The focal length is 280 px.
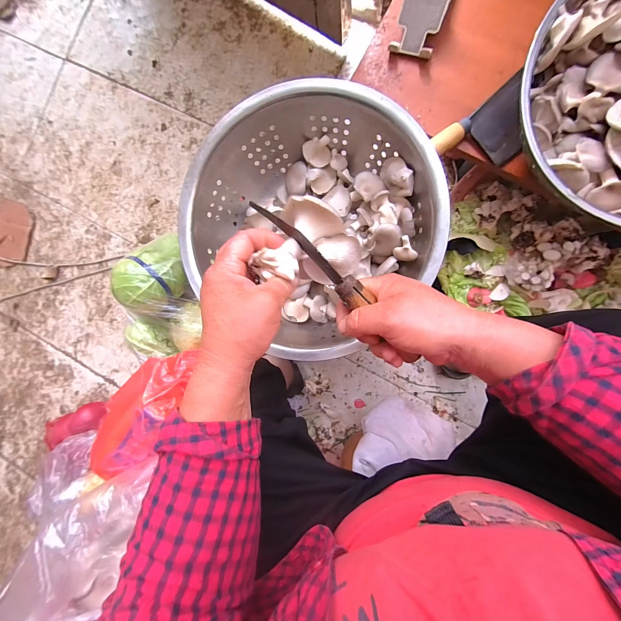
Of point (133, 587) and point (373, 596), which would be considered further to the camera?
point (133, 587)

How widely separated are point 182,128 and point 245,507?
0.901m

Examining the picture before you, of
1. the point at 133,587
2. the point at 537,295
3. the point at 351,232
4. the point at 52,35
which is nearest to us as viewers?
the point at 133,587

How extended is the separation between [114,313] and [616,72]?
106.7cm

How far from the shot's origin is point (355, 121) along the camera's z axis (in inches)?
14.99

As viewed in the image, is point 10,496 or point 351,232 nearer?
point 351,232

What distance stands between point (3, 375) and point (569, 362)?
1311 mm

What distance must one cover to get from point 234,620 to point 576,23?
0.673 metres

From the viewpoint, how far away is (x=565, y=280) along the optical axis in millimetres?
496

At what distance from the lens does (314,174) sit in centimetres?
42.1

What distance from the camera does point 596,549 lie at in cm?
16.6

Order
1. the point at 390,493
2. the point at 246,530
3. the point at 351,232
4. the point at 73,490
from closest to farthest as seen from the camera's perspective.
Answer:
the point at 246,530 → the point at 390,493 → the point at 351,232 → the point at 73,490

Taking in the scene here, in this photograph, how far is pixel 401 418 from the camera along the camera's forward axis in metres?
0.502

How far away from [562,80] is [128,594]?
656 millimetres

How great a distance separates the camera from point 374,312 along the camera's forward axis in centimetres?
23.2

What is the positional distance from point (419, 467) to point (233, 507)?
0.230 m

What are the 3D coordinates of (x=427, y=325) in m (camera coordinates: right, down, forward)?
(0.091, 0.012, 0.215)

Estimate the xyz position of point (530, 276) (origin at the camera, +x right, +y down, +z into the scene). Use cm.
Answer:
(37.3, -5.8, 46.7)

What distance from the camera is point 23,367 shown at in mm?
829

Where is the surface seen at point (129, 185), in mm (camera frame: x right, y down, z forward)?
(-518, -356, 787)

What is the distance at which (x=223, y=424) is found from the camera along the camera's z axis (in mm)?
221

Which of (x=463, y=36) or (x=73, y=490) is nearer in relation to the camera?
(x=463, y=36)

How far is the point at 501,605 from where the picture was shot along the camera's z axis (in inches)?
5.70
